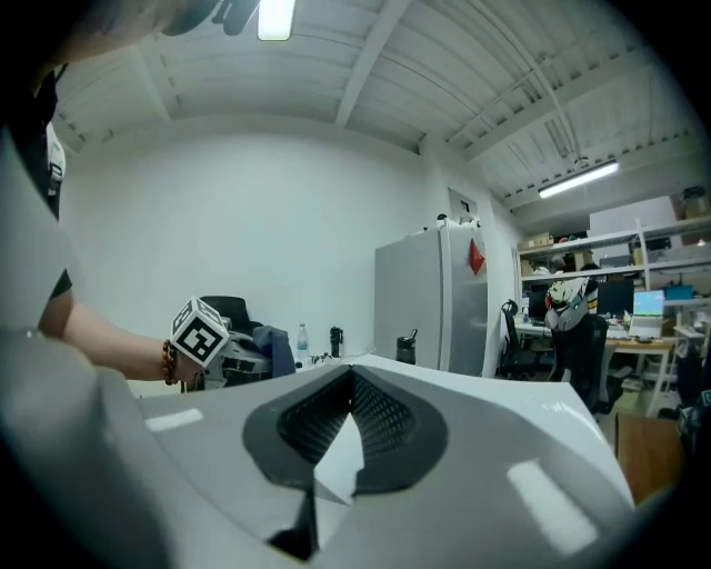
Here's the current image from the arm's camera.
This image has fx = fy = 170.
### The cloth seen at (x=274, y=350) and the spot at pixel (x=446, y=178): how much farther off is the second one?
(A) 689 mm
(B) 1060 mm
(B)

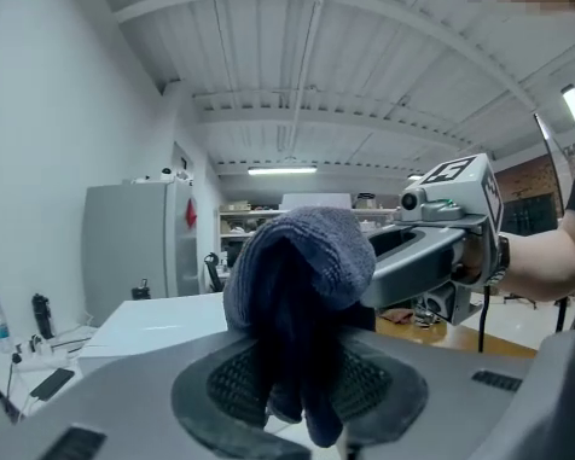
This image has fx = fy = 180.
### The steel fridge seen at (x=129, y=243) and the spot at pixel (x=334, y=176): how much farther off is the second one?
(A) 1990 mm
(B) 3305 mm
(B)

